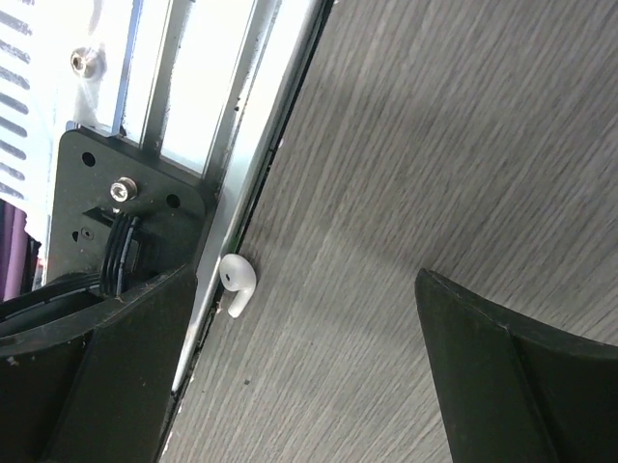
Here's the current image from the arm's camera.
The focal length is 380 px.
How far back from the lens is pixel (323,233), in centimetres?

Roughly 15.7 centimetres.

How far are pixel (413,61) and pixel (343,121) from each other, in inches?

Roughly 1.2 inches.

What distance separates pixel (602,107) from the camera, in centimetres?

Roughly 11.8 centimetres.

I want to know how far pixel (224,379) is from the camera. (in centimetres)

Roughly 20.2 centimetres.

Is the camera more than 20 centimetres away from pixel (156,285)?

No.

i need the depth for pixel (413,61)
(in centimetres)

Roughly 12.6 centimetres.

